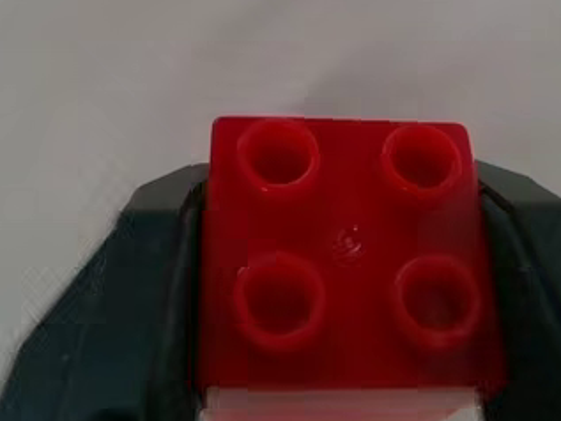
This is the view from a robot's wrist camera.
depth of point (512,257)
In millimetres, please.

Depth: 71 millimetres.

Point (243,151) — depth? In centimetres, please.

It's roughly 7.8 centimetres from the lens.

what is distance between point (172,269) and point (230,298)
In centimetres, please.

approx 0.9 centimetres

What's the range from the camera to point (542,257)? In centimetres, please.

I'd estimate 6.8 centimetres.

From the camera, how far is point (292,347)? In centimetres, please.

Depth: 7.2 centimetres.

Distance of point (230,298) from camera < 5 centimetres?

no

